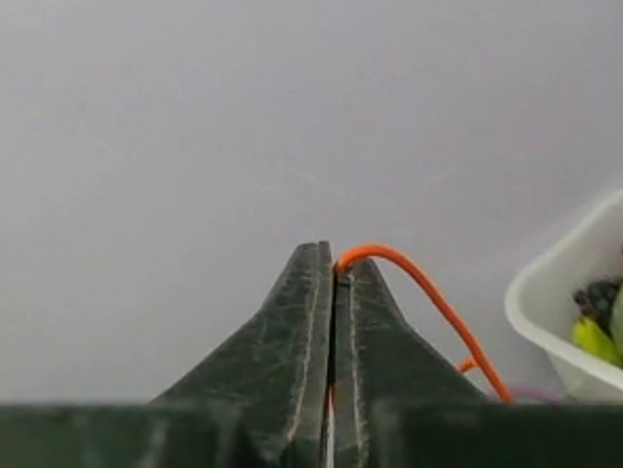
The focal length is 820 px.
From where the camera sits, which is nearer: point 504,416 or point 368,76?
point 504,416

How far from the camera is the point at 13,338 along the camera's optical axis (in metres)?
0.756

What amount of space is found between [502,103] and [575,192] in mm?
154

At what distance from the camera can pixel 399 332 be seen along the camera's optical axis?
0.337 ft

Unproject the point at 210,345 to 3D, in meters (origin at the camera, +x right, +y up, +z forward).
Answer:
(-0.098, -0.108, 0.828)

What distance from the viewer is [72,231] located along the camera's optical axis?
741mm

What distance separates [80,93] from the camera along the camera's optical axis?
0.705 m

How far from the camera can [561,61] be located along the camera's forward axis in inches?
34.15

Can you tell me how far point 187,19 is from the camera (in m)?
0.715

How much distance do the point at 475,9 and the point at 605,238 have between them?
0.319m

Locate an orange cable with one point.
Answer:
(443,305)

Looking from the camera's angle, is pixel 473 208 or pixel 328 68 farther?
pixel 473 208

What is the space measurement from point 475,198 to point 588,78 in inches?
7.31

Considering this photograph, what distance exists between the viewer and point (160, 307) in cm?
79.6

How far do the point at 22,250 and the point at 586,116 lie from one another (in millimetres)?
604

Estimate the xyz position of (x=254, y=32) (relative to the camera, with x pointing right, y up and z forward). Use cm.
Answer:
(-5.1, 18.4, 74.1)

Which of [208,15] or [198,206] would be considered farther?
[198,206]

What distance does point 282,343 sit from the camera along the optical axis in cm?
9.9
